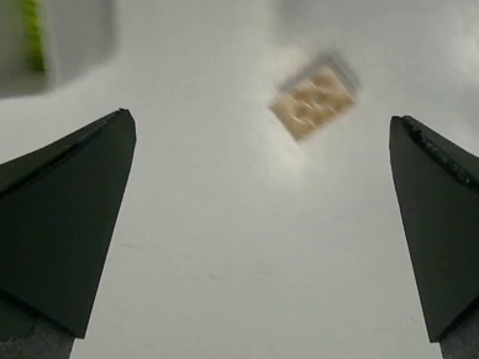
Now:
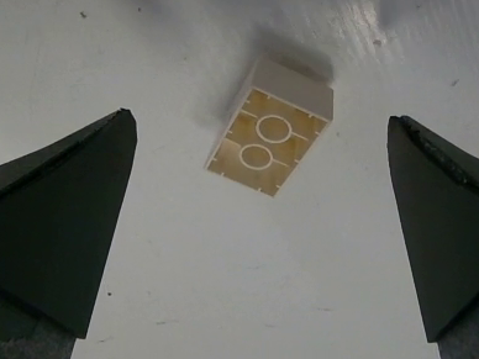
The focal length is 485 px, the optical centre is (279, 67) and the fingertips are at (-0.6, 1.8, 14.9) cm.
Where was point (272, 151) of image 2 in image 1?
[311, 112]
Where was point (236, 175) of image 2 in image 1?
[283, 120]
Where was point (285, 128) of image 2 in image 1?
[324, 102]
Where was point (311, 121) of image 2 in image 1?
[342, 100]
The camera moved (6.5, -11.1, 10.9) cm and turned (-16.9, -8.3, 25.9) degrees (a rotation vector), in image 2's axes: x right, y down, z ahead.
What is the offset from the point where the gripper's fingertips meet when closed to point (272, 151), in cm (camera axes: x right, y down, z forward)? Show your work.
Match in image 1: (311, 112)
Lens distortion: small
Corrected for the turn = (311, 112) rotated by (16.9, 8.3, -25.9) degrees = (367, -64)
Shift in y = -64 - 151 = -215 px
Pixels from centre = -64 - 67 = -131 px
Depth = (focal length * move down - pixels from centre * move ahead) / shift = (485 * (-11.1) - (-131) * 10.9) / (-215) = (-5383.5 - (-1427.9)) / (-215) = -3955.6 / (-215) = 18.4 cm
Right of the camera = (x - centre x) * depth / focal length = (272 - 279) * 18.4 / 485 = -0.3 cm
Down from the camera = (y - centre y) * depth / focal length = (151 - 67) * 18.4 / 485 = 3.2 cm
From the fingertips = (right, down, depth) - fingertips = (-0.3, 3.2, 18.4) - (-0.6, 1.8, 14.9) = (0.3, 1.4, 3.5) cm
Between the fingers? no
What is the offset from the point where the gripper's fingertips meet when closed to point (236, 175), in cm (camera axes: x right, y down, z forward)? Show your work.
Match in image 1: (283, 120)
Lens distortion: small
Corrected for the turn = (283, 120) rotated by (16.9, 8.3, -25.9) degrees = (343, -43)
Shift in y = -43 - 175 = -218 px
Pixels from centre = -43 - 67 = -110 px
Depth = (focal length * move down - pixels from centre * move ahead) / shift = (485 * (-11.1) - (-110) * 10.9) / (-218) = (-5383.5 - (-1199)) / (-218) = -4184.5 / (-218) = 19.2 cm
Right of the camera = (x - centre x) * depth / focal length = (236 - 279) * 19.2 / 485 = -1.7 cm
Down from the camera = (y - centre y) * depth / focal length = (175 - 67) * 19.2 / 485 = 4.3 cm
From the fingertips = (right, down, depth) - fingertips = (-1.7, 4.3, 19.2) - (-0.6, 1.8, 14.9) = (-1.1, 2.5, 4.3) cm
Between the fingers? no
